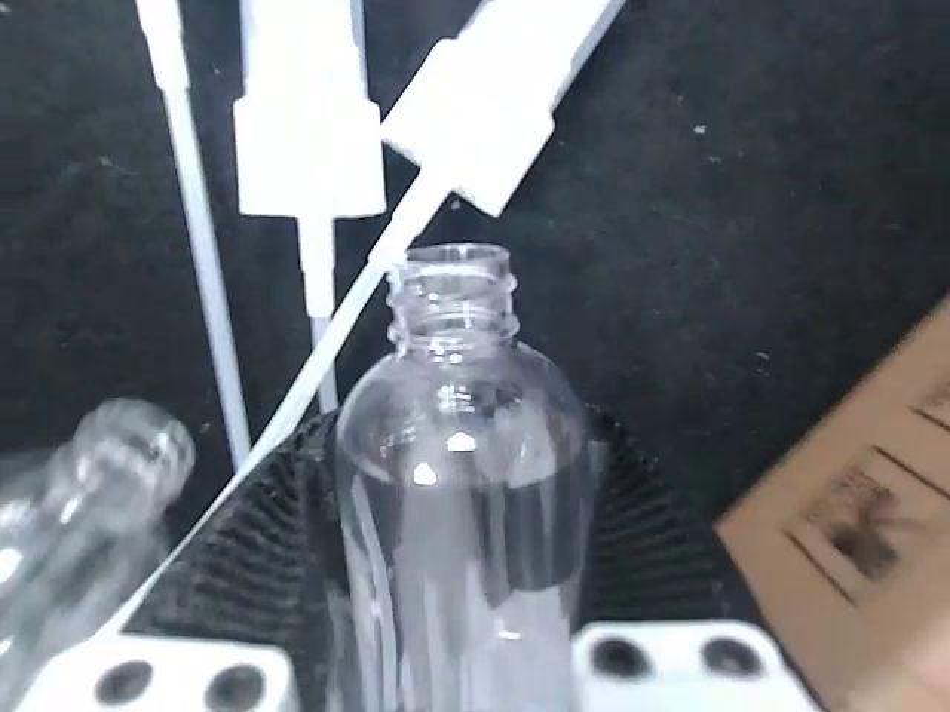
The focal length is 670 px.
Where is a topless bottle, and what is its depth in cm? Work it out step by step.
Position in the image: (453, 491)
Opposite edges: (336, 478), (600, 478)
Size in the image = 600 - 336 = 264 px
Physical size ~ 4.5 cm
Distance = focal length * physical size / size in the image = 670 * 4.5 / 264 = 11.4 cm
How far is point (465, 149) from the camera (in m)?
0.10
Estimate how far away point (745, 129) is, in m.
0.12
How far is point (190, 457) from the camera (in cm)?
13.3
